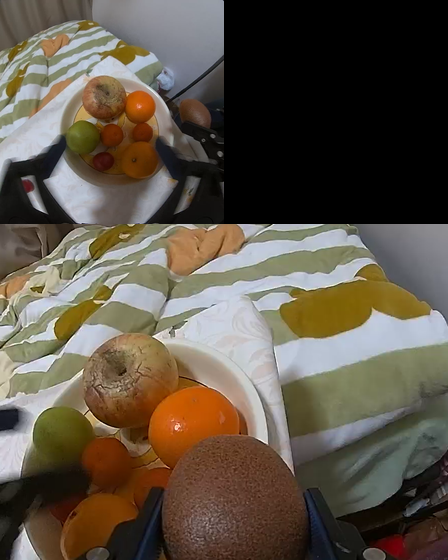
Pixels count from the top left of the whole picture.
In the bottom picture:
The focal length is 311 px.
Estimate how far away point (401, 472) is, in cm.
49.2
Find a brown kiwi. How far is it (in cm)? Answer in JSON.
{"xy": [235, 519], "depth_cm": 9.1}
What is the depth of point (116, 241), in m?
0.906
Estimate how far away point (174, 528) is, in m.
0.094
